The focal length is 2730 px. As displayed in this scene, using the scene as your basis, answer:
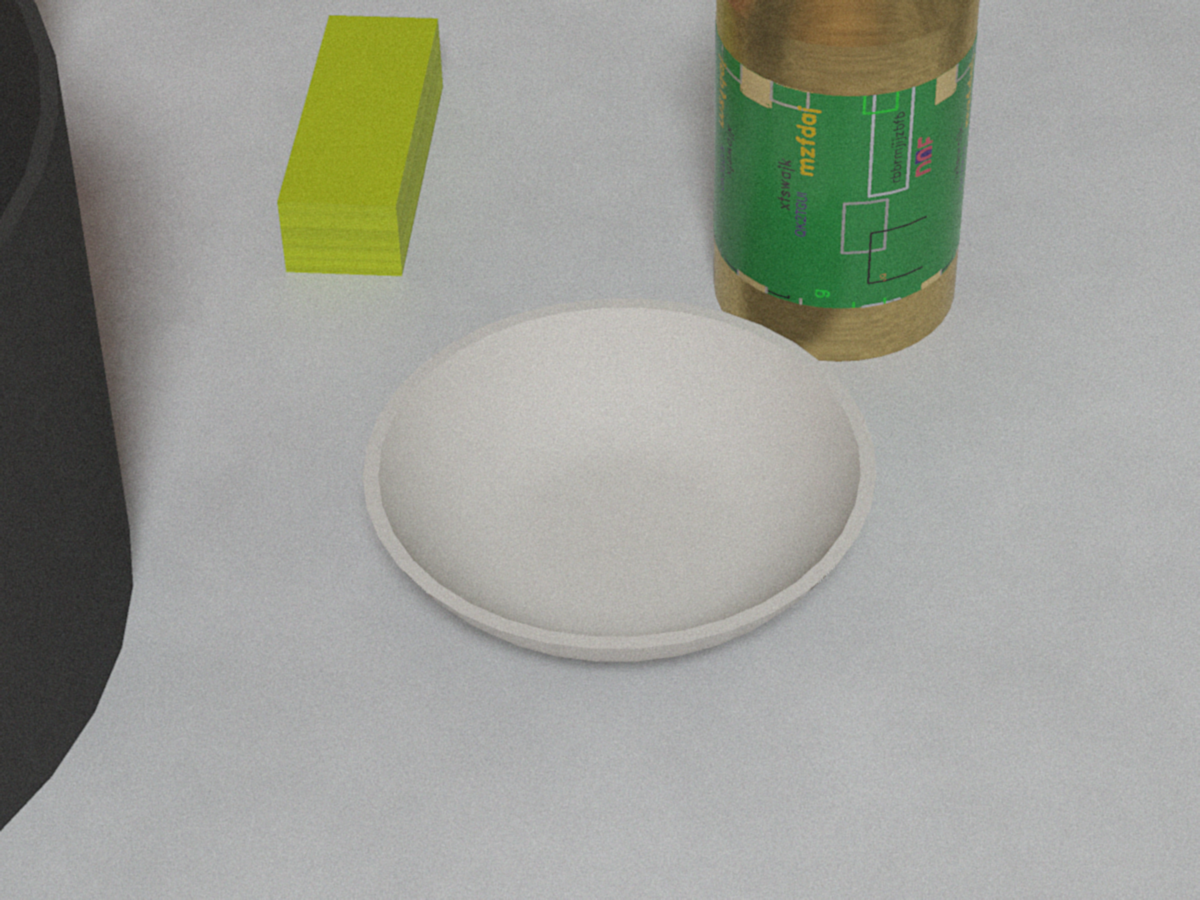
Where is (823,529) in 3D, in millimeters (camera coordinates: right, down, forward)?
(43, 15, 531)

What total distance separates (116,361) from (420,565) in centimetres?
11.3

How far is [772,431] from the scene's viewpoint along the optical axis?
1.824 feet

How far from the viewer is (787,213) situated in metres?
0.566

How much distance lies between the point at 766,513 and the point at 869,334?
5.8 centimetres

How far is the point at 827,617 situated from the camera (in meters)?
0.534

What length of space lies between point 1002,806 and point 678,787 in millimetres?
59

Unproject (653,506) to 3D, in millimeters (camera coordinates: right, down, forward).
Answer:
(11, 11, 552)

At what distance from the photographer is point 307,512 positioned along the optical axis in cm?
55.9

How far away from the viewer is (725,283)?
23.47 inches

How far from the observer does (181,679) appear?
1.725 ft

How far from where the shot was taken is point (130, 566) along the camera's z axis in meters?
0.541

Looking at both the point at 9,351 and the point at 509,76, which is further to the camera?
the point at 509,76

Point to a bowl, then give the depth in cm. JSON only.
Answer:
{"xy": [619, 477], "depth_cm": 55.9}

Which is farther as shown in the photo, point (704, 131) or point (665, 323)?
point (704, 131)

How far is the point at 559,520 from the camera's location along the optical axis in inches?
21.65

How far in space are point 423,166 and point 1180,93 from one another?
0.184 meters
